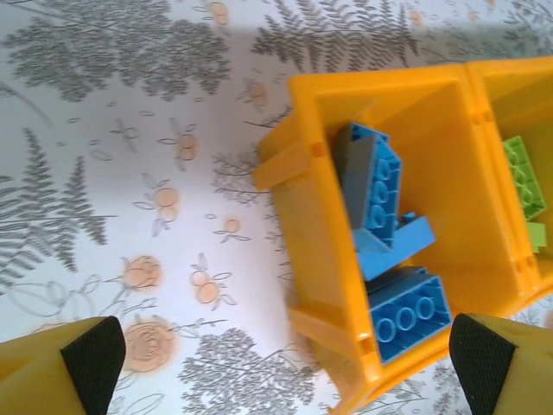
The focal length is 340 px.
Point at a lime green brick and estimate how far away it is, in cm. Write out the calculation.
Location: (530, 196)
Endpoints: (511, 138), (537, 215)
Span in the image = sqrt((537 - 511)^2 + (215 - 138)^2) = 81 px
Physical span ≈ 6.5 cm
Distance = focal length * physical span / span in the image = 340 * 6.5 / 81 = 27.3 cm
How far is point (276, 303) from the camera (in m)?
0.21
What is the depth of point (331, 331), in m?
0.16
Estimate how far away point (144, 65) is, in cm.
20.2
